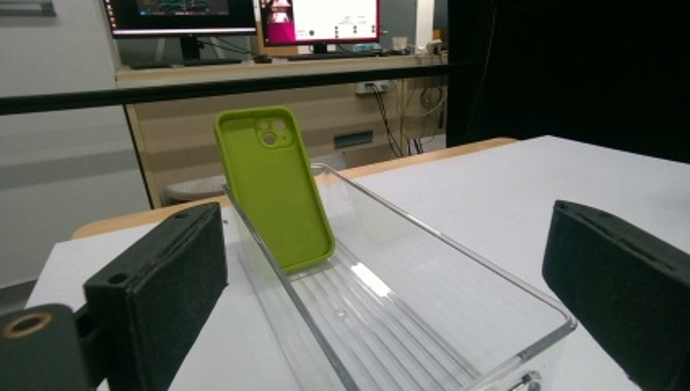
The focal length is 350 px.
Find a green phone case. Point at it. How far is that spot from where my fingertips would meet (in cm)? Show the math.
Where the fingertips would meet: pixel (375, 218), depth ≈ 11.4 cm
Green phone case: pixel (269, 176), depth ≈ 32.1 cm
Forward = object depth - fingertip depth = 32.1 - 11.4 = 20.7 cm
Right of the fingertips ≈ -7.9 cm
Down from the fingertips ≈ -2.4 cm
Straight-line distance = √(forward² + right² + down²) = √(20.7² + (-7.9)² + (-2.4)²) = 22.3 cm
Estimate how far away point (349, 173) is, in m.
0.602
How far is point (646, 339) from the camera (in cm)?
6.7
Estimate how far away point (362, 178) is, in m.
0.514
